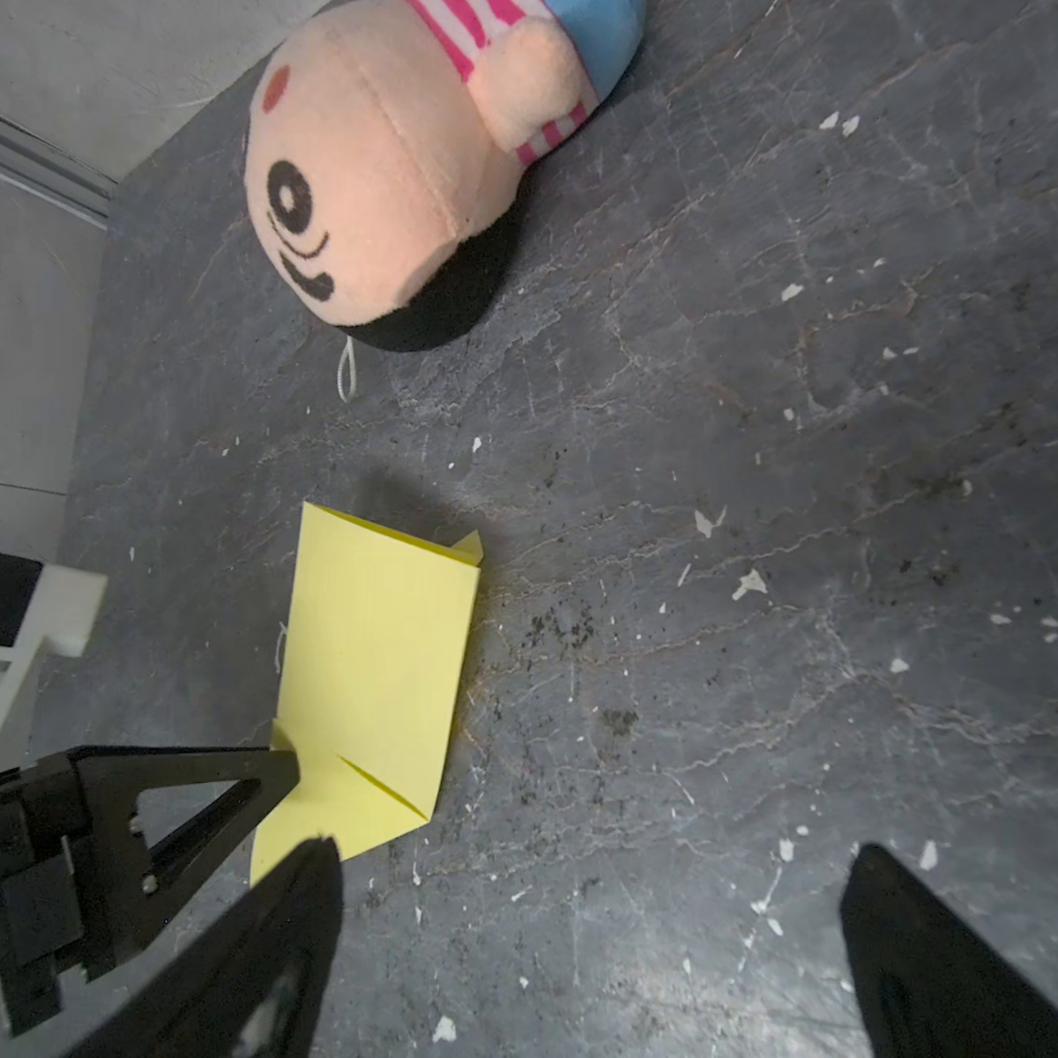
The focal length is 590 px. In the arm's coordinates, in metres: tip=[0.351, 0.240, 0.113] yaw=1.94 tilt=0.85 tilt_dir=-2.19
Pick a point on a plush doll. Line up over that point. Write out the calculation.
Plush doll: pixel (413, 100)
Where the gripper would land: (767, 772)
Error right in the image ≈ -0.080 m
Error up in the image ≈ 0.199 m
Image right, in the arm's axes = (cos(yaw), sin(yaw)) = (cos(1.94), sin(1.94)) = (-0.361, 0.933)
Image up, in the arm's axes = (-sin(yaw), cos(yaw)) = (-0.933, -0.361)
Move = error right × image right + error up × image up = -0.080 × (-0.361, 0.933) + 0.199 × (-0.933, -0.361) = (-0.157, -0.146) m
Target = tip + move = (0.351, 0.240) + (-0.157, -0.146) = (0.194, 0.094) m
Distance to move = √((-0.157)² + (-0.146)²) = 0.214 m
Lined up to begin with (within 0.02 m)? 0.214 ≥ 0.02, so no
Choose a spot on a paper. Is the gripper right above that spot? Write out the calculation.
Paper: pixel (384, 589)
Where the gripper would land: (767, 772)
Error right in the image ≈ -0.154 m
Error up in the image ≈ 0.060 m
Image right, in the arm's axes = (cos(yaw), sin(yaw)) = (cos(1.94), sin(1.94)) = (-0.361, 0.933)
Image up, in the arm's axes = (-sin(yaw), cos(yaw)) = (-0.933, -0.361)
Move = error right × image right + error up × image up = -0.154 × (-0.361, 0.933) + 0.060 × (-0.933, -0.361) = (0.000, -0.165) m
Target = tip + move = (0.351, 0.240) + (0.000, -0.165) = (0.351, 0.075) m
Distance to move = √(0.000² + (-0.165)²) = 0.165 m
Lined up (within 0.02 m)? 0.165 ≥ 0.02, so no
